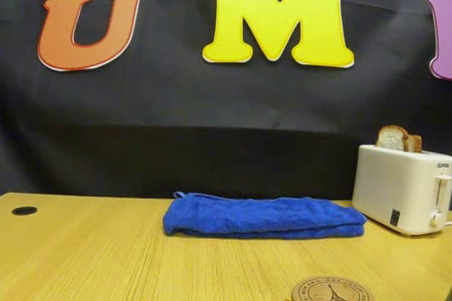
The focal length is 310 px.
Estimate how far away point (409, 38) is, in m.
0.543
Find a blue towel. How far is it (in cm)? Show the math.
Position in the image: (203, 215)
Endpoints: (165, 213), (365, 222)
Span in the image = sqrt((365 - 165)**2 + (222 - 213)**2) = 200 px
Real span ~ 32.5 cm
Depth = focal length * real span / span in the image = 310 * 32.5 / 200 = 50.4 cm
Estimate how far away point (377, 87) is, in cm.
57.7
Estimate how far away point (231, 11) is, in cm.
58.7
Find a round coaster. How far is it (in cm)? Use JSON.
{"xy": [336, 296], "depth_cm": 28.4}
